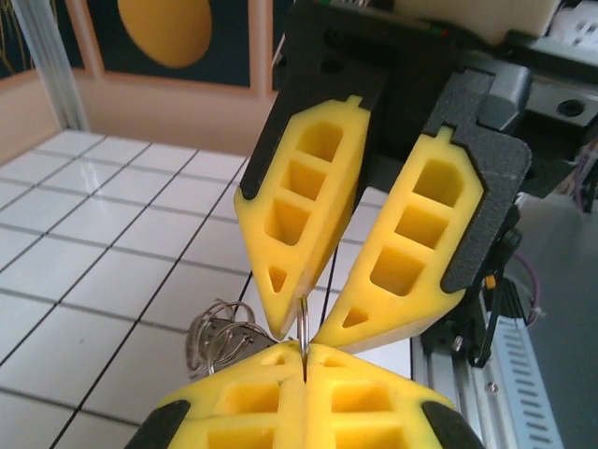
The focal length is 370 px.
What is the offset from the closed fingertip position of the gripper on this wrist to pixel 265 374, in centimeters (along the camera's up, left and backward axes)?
(0.5, 0.8, 2.0)

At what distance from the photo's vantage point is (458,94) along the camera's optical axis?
0.094 metres

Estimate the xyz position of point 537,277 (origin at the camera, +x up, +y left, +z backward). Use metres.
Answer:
(-0.068, -0.323, -0.491)

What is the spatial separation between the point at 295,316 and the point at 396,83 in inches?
2.94

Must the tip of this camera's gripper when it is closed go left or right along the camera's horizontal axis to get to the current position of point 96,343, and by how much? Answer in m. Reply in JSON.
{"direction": "left", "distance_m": 0.211}

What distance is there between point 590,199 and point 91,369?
768 millimetres

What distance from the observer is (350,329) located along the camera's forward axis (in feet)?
0.292

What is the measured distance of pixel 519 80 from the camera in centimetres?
9.3

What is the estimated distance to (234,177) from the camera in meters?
0.653

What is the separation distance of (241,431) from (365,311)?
41 mm

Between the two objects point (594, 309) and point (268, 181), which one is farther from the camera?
point (594, 309)

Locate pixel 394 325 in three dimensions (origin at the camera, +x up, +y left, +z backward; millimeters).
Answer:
(-24, -23, -88)

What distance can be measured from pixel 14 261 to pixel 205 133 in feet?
1.381

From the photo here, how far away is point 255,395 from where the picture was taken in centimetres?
7.3

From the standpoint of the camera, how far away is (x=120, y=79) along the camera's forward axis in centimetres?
74.2

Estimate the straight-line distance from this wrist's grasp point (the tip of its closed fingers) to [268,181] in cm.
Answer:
4.7

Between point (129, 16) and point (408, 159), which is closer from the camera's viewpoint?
point (408, 159)

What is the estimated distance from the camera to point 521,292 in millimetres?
469

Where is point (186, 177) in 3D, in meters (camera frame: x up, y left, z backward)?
(0.086, 0.193, -0.644)

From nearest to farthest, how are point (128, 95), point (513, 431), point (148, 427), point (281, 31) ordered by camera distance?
point (148, 427) → point (513, 431) → point (281, 31) → point (128, 95)

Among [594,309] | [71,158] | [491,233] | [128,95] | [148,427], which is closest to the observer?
[148,427]

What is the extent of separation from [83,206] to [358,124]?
579 millimetres

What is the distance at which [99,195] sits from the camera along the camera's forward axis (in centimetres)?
59.0

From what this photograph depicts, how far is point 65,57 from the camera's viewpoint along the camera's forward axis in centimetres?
73.5

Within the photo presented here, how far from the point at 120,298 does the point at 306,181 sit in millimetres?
400

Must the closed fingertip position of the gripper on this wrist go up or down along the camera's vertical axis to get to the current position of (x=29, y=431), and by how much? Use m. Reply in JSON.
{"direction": "down", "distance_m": 0.141}

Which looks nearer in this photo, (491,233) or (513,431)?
(491,233)
